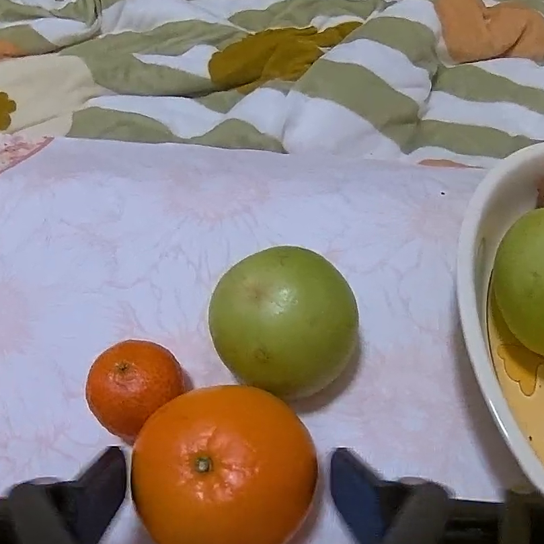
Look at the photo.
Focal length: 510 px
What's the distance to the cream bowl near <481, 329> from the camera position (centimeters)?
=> Approximately 15.3 cm
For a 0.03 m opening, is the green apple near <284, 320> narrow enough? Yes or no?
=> No
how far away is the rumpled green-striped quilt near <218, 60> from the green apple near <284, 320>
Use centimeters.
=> Approximately 54.4 cm
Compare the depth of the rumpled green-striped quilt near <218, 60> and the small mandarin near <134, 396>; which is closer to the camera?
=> The small mandarin
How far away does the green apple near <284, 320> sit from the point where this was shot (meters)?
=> Approximately 0.158 m
